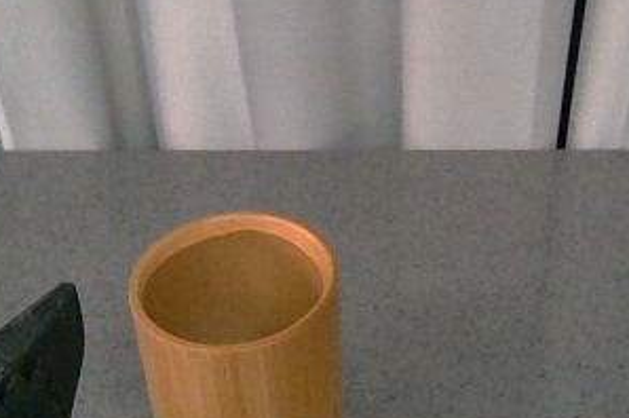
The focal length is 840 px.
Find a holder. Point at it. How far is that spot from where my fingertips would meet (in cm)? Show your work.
Where the fingertips would meet: pixel (409, 309), depth ≈ 10.0 cm
Holder: pixel (239, 383), depth ≈ 30.4 cm
Ahead = object depth - fingertip depth = 30.4 - 10.0 = 20.4 cm
Right of the fingertips ≈ -4.5 cm
Down from the fingertips ≈ 7.2 cm
Total distance = √(ahead² + right² + down²) = √(20.4² + (-4.5)² + 7.2²) = 22.1 cm
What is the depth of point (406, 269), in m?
0.528
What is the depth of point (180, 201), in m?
0.593
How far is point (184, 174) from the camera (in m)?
0.624
